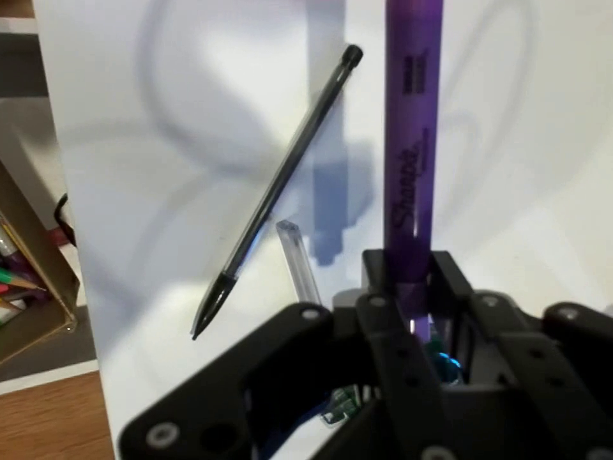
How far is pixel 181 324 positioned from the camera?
0.205m

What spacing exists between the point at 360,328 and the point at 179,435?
1.96 inches

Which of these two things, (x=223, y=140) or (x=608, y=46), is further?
(x=608, y=46)

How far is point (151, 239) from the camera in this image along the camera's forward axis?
0.192 metres

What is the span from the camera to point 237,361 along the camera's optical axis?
4.01 inches

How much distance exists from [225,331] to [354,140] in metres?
0.107

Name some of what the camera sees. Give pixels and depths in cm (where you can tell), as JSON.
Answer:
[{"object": "black pen", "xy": [288, 167], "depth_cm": 20.5}, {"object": "clear stick", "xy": [298, 262]}, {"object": "purple marker", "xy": [412, 140], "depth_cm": 14.3}]

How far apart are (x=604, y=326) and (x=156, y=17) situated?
177 millimetres

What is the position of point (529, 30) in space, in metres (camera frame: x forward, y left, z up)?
(0.247, -0.119, 0.107)

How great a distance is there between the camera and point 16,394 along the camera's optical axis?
0.868 meters

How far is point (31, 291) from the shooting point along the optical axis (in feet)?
1.302

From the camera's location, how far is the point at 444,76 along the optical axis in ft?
0.762

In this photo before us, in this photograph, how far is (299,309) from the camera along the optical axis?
0.121 m

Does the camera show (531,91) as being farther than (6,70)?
No

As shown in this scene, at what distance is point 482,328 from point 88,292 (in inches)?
5.81

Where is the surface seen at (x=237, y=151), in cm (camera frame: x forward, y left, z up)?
(19.9, 2.9, 3.3)

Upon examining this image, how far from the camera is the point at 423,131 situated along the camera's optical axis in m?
0.142

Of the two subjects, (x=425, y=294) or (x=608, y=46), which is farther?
(x=608, y=46)
